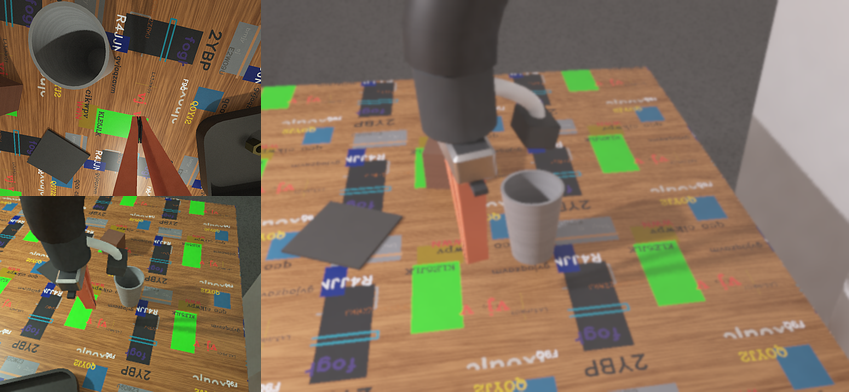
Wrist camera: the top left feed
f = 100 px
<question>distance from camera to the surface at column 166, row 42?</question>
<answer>About 16.1cm.</answer>
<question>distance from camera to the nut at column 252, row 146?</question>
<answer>About 18.7cm.</answer>
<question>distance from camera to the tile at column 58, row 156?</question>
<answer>About 21.2cm.</answer>
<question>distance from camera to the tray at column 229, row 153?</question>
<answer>About 20.6cm.</answer>
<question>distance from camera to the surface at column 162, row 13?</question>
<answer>About 15.2cm.</answer>
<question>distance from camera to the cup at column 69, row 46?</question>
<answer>About 12.0cm.</answer>
